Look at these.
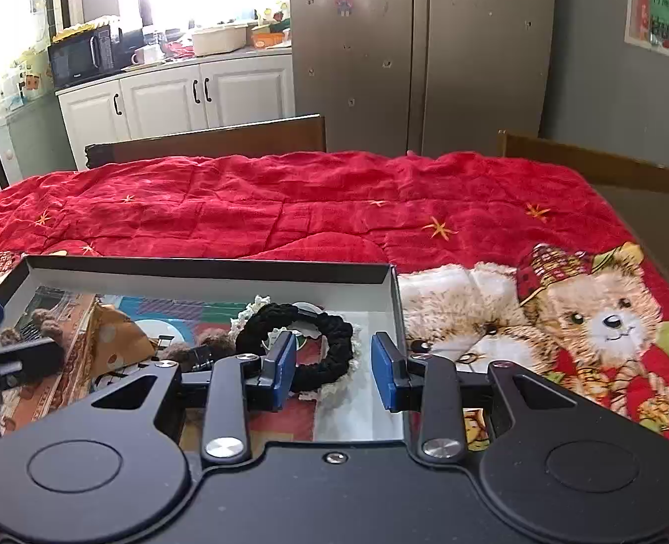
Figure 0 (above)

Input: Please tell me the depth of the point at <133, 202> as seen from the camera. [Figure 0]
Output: 372 millimetres.
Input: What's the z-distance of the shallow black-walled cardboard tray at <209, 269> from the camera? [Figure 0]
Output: 242 millimetres.
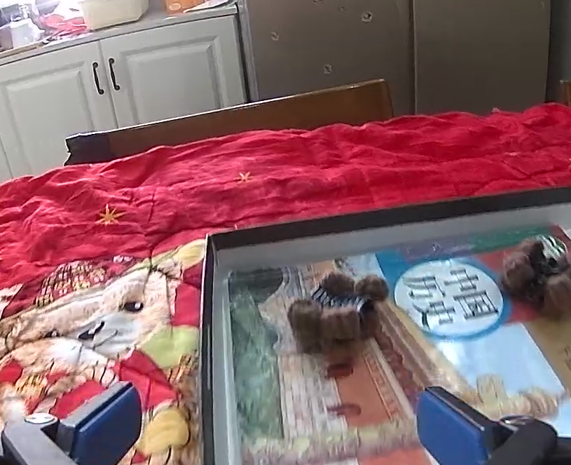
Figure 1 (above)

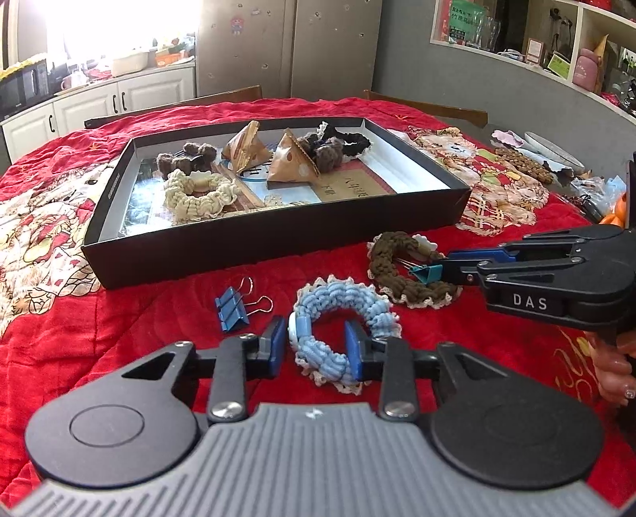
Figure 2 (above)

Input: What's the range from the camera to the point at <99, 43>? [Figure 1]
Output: 1570 millimetres.
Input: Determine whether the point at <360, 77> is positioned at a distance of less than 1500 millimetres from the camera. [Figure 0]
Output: Yes.
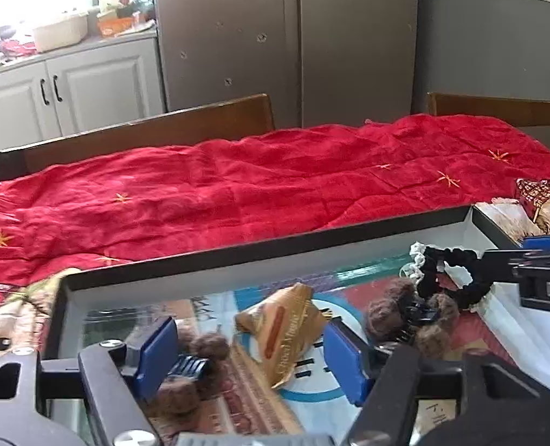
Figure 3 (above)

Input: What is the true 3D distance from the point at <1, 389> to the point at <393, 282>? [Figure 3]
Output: 217 millimetres.
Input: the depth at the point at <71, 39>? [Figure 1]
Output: 1550 millimetres.
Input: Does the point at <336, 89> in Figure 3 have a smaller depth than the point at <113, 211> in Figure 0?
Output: No.
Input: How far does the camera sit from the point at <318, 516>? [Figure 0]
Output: 44 millimetres.
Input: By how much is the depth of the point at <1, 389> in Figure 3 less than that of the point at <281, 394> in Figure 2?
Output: 63 millimetres.
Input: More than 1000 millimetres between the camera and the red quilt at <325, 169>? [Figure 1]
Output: No.
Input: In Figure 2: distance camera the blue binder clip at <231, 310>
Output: 170 millimetres.
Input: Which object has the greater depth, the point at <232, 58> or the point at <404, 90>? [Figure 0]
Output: The point at <232, 58>.
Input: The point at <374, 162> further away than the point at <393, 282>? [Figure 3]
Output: Yes.
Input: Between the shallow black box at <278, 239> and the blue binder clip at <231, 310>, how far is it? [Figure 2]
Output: 59 millimetres.
